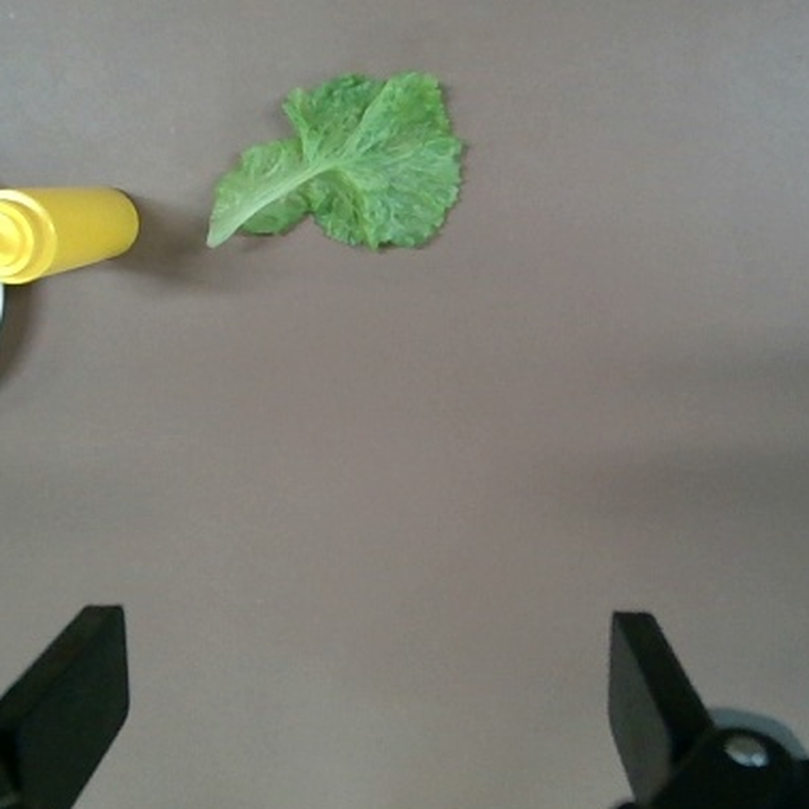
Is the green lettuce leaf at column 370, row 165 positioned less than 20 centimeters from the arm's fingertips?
No
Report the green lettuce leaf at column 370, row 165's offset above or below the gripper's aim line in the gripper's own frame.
Up 12.1 centimeters
